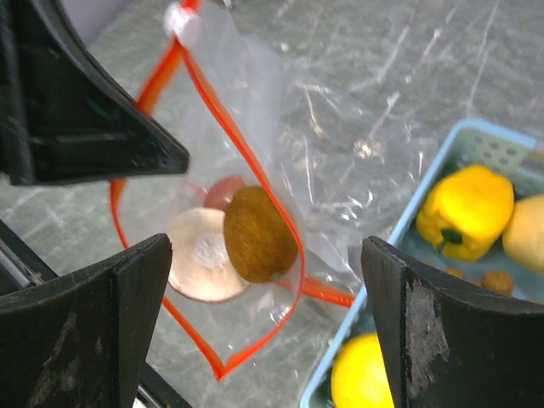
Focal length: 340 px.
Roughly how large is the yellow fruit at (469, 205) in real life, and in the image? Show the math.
Actual size ≈ 8.8 cm
Endpoints: (438, 251), (493, 173)
Size in the image = √((493 - 438)² + (251 - 173)²) = 95 px
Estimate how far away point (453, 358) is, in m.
0.073
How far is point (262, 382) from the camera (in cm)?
33.3
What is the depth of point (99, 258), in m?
0.420
